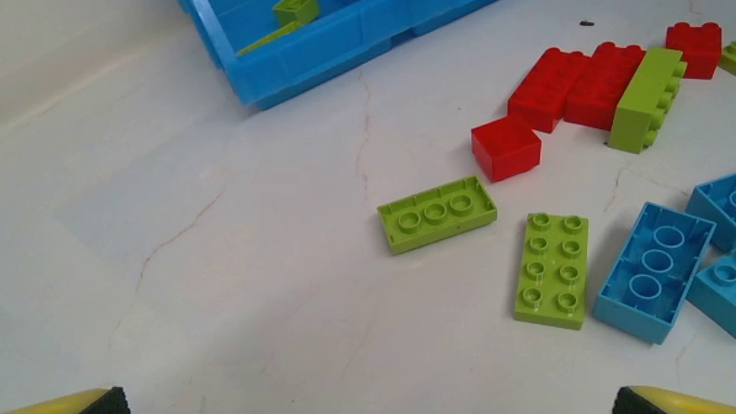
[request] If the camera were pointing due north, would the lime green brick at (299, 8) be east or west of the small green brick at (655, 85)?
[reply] west
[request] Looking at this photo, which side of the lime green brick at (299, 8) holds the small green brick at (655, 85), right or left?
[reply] right
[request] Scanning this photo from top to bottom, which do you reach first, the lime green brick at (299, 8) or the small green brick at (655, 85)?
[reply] the lime green brick
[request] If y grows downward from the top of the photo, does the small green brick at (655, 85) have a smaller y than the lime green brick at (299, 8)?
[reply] no
